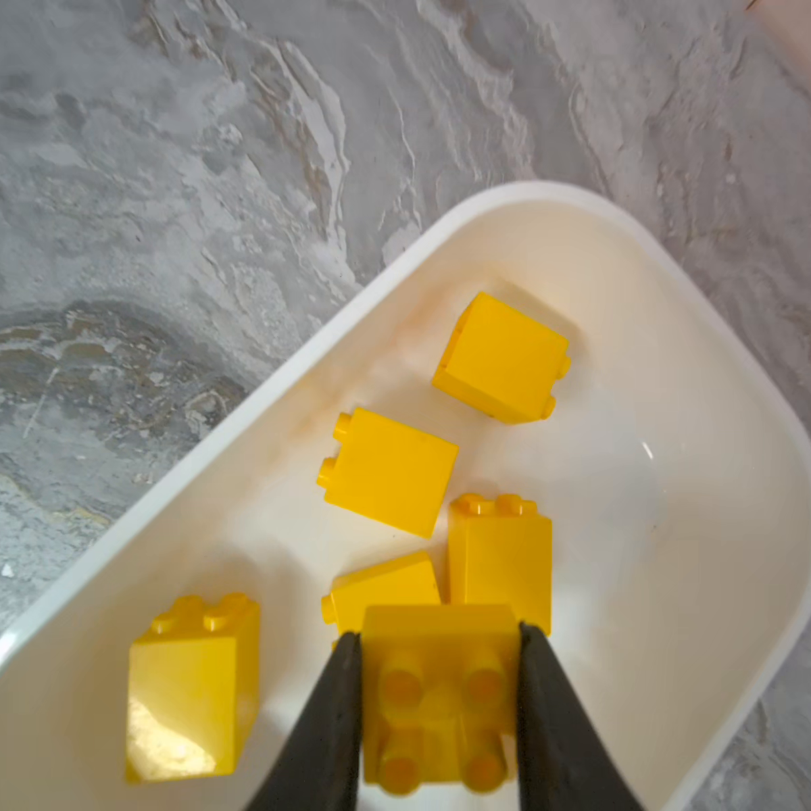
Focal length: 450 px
Width-wise, the yellow brick @ x=387, y=474 comes in at 3.9 centimetres.
The camera sees the yellow brick @ x=387, y=474 at a depth of 15.5 centimetres.
The yellow lego @ x=504, y=361 has a depth from the camera of 16.8 centimetres.
